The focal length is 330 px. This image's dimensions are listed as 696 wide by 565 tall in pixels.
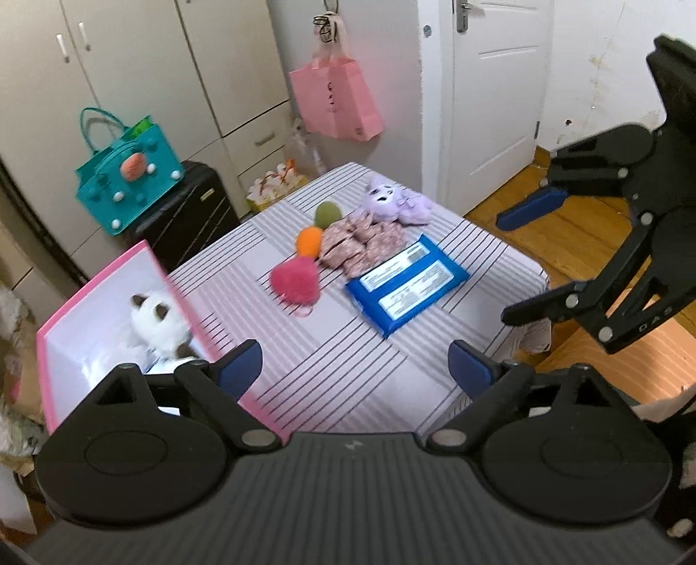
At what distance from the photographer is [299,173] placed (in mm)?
1298

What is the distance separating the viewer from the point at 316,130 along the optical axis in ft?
3.488

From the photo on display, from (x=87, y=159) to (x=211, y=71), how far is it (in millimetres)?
494

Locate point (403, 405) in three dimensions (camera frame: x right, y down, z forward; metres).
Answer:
(0.049, 0.129, 0.286)

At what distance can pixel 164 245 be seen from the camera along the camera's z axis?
2.702 feet

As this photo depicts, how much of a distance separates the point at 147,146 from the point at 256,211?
0.602 m

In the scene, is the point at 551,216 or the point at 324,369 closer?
the point at 324,369

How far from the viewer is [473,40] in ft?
2.435

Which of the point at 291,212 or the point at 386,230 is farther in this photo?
the point at 291,212

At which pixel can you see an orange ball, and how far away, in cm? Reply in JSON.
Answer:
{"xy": [309, 240], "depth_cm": 39.6}

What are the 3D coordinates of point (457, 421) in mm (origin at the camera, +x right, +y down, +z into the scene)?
(23, 33, 62)

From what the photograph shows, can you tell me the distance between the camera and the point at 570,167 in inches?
6.66

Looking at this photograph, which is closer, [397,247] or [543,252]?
[397,247]

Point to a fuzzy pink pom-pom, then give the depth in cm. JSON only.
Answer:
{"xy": [295, 277], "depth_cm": 36.1}

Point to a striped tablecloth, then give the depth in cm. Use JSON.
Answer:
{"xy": [330, 373], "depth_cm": 31.7}

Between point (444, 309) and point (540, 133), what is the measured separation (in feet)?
5.183

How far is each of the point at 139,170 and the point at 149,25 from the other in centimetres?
47.5

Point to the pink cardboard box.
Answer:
(48,347)

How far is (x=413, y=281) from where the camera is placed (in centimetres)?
36.0

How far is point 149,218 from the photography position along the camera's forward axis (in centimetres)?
76.6

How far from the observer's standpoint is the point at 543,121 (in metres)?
1.339

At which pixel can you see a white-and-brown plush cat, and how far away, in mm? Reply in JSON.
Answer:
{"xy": [158, 320], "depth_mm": 307}

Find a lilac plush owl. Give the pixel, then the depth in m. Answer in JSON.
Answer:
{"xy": [384, 197], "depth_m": 0.433}
